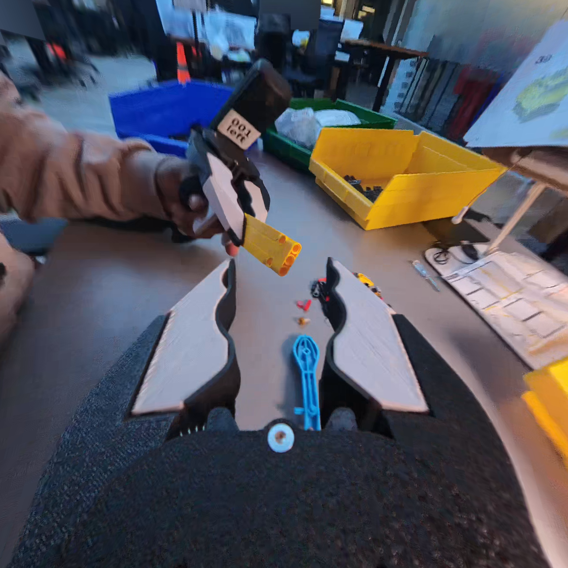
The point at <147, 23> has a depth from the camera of 218.0 centimetres.
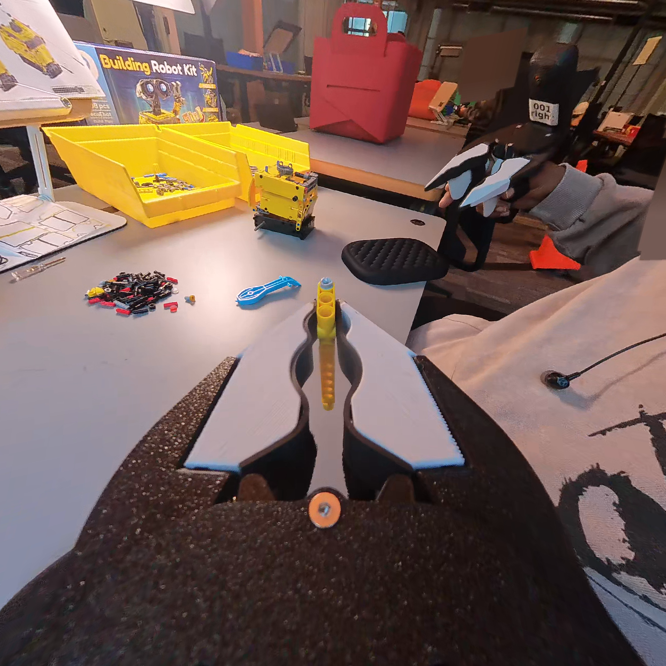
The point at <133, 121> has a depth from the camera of 62.7 centimetres.
